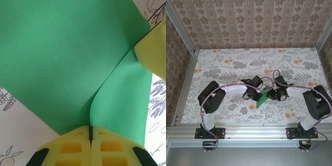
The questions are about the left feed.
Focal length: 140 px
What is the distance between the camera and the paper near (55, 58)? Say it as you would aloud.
eighty-two millimetres
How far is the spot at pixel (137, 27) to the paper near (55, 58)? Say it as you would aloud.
fifty-nine millimetres
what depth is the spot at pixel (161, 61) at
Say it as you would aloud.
sixty-three millimetres
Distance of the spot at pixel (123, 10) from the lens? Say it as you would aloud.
eighty-six millimetres
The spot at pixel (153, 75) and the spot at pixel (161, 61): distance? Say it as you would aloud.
forty millimetres
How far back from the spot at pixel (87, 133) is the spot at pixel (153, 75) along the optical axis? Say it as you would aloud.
twenty millimetres
